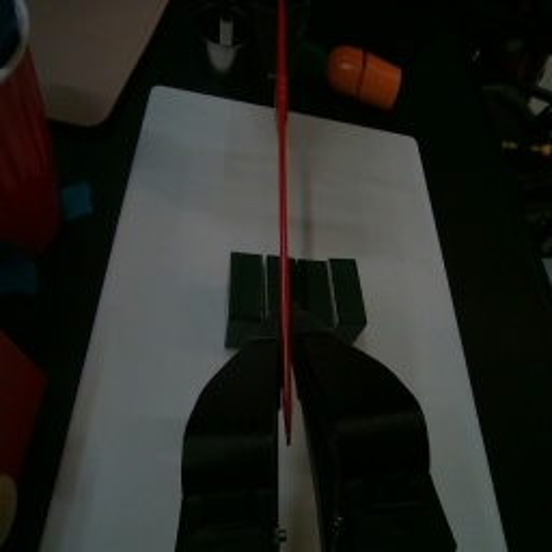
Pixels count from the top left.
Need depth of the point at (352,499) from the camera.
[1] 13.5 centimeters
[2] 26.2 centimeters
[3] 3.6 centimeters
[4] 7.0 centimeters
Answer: 4
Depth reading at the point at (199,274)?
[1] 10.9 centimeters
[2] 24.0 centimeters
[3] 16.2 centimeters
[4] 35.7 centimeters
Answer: 2
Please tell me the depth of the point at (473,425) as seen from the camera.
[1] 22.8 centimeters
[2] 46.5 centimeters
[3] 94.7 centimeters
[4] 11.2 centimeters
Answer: 1
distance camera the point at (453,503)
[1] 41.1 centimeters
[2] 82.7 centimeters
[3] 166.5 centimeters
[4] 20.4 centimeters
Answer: 4
